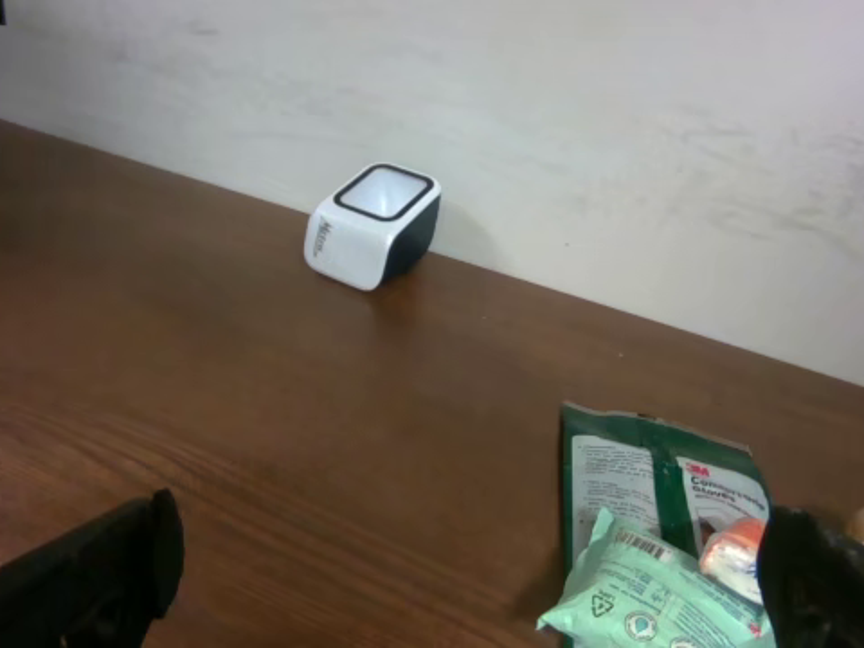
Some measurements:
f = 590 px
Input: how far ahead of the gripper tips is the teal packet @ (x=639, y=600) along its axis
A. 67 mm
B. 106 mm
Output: B. 106 mm
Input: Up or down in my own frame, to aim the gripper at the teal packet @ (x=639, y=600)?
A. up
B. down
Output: B. down
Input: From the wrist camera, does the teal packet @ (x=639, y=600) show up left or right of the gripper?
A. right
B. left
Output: A. right
